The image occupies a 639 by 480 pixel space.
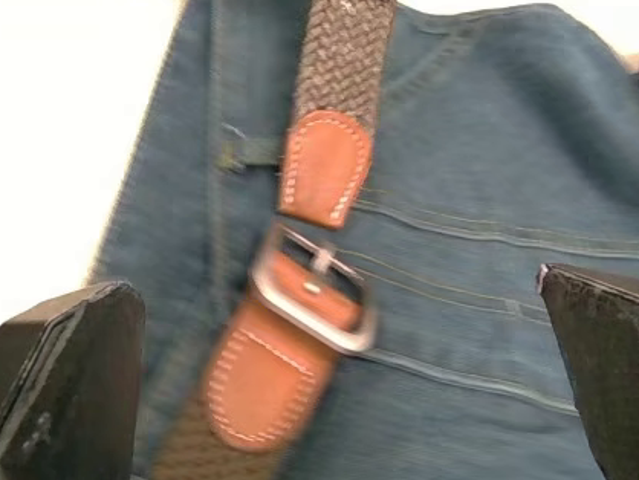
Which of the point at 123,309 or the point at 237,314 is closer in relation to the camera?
the point at 123,309

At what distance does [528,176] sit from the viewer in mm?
276

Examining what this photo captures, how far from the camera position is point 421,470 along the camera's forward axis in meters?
0.177

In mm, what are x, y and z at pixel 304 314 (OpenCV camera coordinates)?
(-4, 22, 174)

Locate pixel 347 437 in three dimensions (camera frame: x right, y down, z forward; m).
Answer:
(0.008, 0.059, 0.177)

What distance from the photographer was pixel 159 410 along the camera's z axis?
157 mm

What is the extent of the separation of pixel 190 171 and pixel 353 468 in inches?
4.50

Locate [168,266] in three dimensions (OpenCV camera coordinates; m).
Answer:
(-0.048, 0.009, 0.189)

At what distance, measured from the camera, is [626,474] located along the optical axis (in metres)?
0.078

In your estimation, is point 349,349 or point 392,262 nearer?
point 349,349

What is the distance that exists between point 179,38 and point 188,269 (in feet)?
0.356

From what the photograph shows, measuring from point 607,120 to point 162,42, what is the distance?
0.706ft

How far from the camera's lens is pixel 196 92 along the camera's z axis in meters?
0.233

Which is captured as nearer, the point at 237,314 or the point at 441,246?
the point at 237,314

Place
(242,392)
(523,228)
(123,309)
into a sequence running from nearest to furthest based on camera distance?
(123,309) < (242,392) < (523,228)

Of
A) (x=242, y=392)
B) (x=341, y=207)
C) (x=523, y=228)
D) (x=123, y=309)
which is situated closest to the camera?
(x=123, y=309)

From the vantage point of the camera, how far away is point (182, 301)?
18.3 centimetres

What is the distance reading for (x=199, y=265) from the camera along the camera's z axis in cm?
19.1

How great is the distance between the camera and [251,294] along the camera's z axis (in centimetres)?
17.5

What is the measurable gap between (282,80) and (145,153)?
2.41 inches

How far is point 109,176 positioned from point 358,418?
0.124 metres

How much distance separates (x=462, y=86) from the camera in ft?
0.972

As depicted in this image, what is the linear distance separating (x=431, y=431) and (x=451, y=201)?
10.3cm
